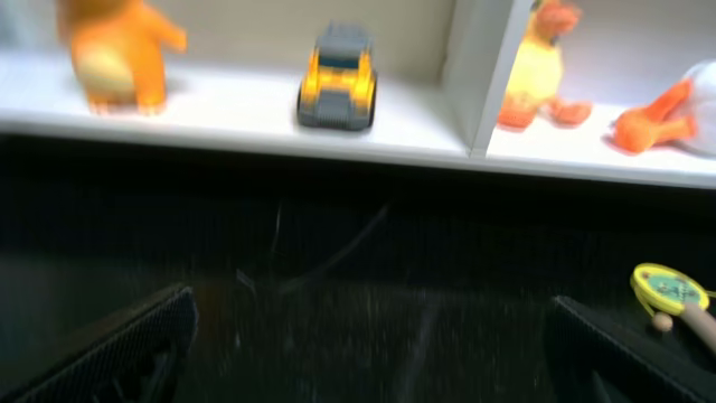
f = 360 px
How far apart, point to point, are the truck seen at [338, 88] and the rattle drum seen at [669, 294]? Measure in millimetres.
328
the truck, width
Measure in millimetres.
59
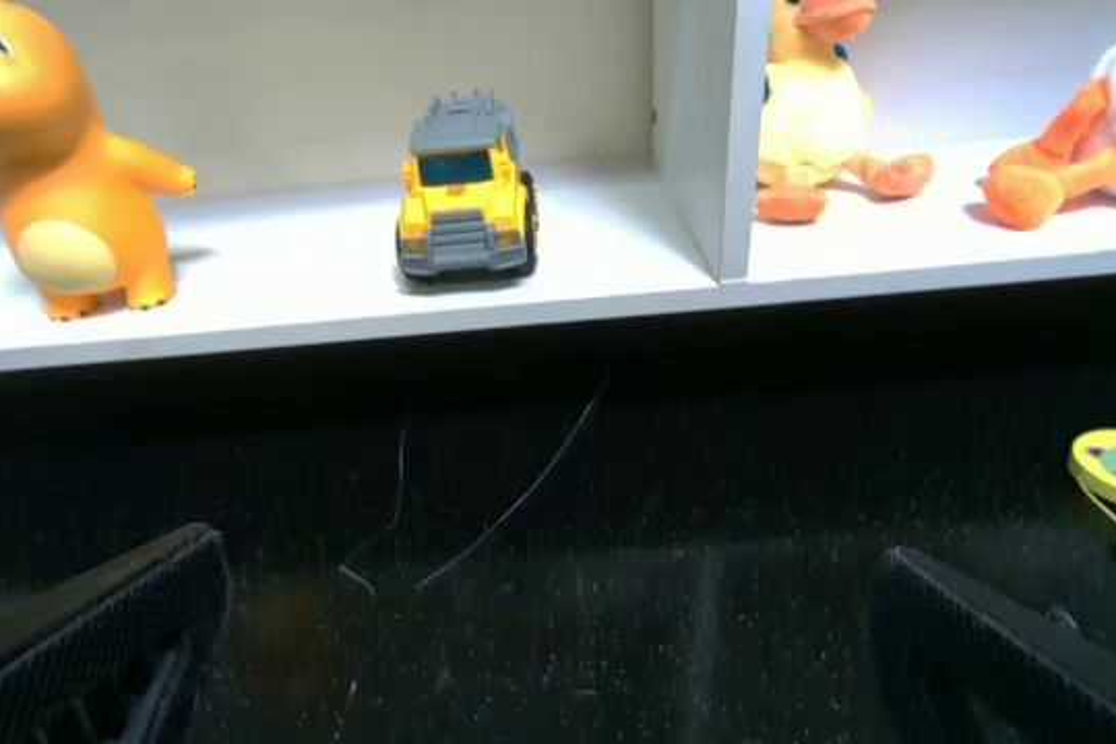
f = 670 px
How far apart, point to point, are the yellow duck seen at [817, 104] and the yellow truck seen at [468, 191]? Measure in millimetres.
189
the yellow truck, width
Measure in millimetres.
60
